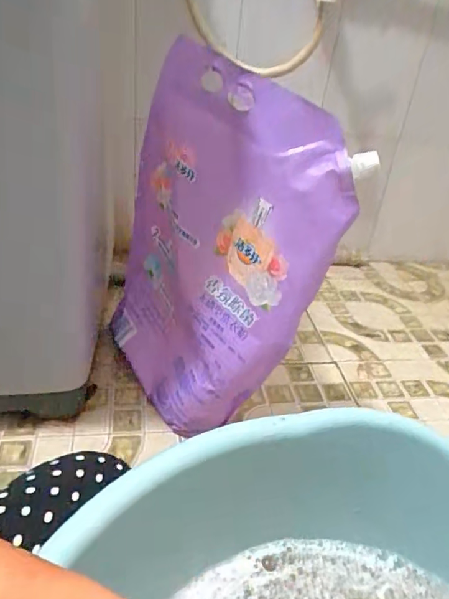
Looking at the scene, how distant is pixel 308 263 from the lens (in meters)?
0.530

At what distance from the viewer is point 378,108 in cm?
112.6

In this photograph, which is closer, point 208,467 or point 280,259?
point 208,467

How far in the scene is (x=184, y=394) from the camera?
67.0 centimetres

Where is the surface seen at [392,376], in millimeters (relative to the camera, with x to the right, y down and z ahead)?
(304, 139, 858)

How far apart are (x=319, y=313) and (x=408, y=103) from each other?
1.886 ft

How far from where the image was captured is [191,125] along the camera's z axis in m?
0.609

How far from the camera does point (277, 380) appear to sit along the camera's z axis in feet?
2.685

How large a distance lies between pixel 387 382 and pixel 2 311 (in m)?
0.637

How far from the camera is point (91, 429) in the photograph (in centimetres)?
68.2

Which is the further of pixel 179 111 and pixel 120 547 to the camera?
pixel 179 111

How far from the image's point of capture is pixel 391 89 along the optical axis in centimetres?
111.2

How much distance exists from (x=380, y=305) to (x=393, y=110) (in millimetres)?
473

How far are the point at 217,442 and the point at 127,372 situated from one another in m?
0.366

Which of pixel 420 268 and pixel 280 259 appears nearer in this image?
pixel 280 259

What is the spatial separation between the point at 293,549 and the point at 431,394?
0.444 m

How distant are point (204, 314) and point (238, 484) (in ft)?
0.729

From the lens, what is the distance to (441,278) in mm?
1219

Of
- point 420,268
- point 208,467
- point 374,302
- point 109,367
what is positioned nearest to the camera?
point 208,467

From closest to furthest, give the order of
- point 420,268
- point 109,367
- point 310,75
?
point 109,367 < point 310,75 < point 420,268

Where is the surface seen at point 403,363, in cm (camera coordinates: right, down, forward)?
(33.6, 12.0, 89.1)

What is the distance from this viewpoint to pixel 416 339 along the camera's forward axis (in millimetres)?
964

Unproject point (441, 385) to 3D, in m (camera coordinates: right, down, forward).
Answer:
(0.391, 0.154, 0.852)
